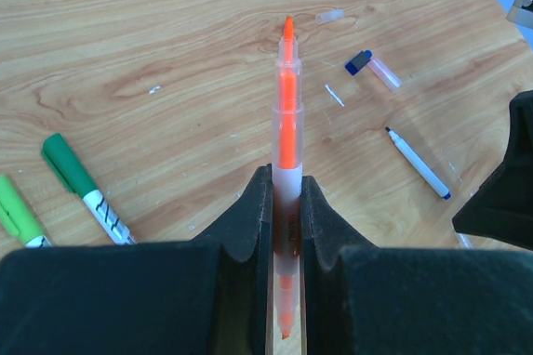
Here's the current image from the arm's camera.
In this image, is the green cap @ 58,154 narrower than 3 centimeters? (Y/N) Y
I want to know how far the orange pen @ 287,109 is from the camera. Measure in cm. 10.5
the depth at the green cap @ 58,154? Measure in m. 0.213
